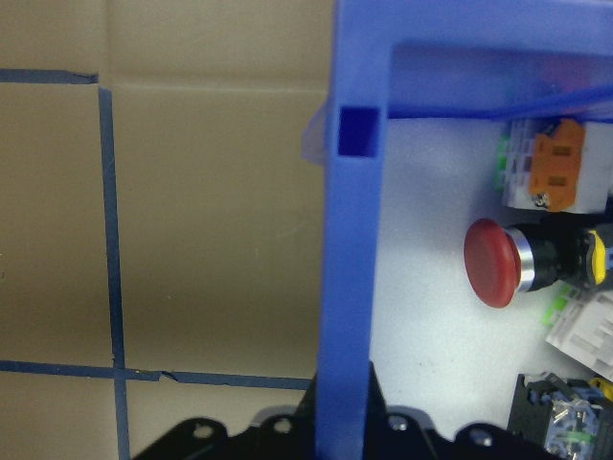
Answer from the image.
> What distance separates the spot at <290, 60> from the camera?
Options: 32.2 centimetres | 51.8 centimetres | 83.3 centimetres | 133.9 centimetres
32.2 centimetres
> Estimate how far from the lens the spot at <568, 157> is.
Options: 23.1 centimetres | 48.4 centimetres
23.1 centimetres
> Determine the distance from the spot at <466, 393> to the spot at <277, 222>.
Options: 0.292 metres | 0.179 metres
0.179 metres
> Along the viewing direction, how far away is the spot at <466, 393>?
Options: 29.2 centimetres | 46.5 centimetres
29.2 centimetres
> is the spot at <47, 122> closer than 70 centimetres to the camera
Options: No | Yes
Yes
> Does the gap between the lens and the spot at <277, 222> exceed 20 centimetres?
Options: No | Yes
Yes
